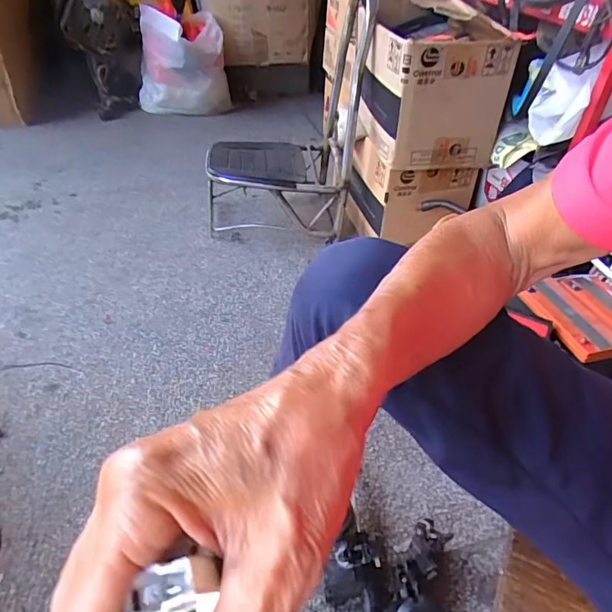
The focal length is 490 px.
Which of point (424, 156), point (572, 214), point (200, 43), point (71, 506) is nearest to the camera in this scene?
point (572, 214)

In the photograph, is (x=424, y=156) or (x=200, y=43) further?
(x=200, y=43)

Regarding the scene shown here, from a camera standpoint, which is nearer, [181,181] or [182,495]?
[182,495]

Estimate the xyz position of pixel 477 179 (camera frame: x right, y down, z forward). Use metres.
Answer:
(0.365, -0.269, 1.026)

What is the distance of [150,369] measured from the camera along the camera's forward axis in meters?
0.848

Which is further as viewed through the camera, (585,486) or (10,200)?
(10,200)

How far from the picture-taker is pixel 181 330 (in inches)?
36.67

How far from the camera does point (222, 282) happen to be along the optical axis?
1.053m

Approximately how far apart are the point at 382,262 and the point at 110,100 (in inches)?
63.00

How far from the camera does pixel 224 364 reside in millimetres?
870

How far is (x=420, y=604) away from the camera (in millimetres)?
534

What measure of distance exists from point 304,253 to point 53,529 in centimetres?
72.2

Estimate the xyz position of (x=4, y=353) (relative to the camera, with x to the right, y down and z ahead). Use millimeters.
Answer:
(-531, 84, 861)

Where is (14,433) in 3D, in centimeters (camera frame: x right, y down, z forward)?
(-43.9, 19.1, 73.8)

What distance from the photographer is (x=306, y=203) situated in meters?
1.292

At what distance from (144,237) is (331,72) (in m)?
0.715

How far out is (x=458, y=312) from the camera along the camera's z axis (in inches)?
10.53

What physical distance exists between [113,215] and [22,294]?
321 millimetres

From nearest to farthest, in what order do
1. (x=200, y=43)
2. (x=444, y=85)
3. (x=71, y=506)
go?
(x=71, y=506) → (x=444, y=85) → (x=200, y=43)

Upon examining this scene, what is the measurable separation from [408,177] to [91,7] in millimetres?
1138

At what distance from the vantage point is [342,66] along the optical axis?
3.721ft

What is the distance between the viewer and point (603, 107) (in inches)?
29.75

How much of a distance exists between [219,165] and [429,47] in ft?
1.695
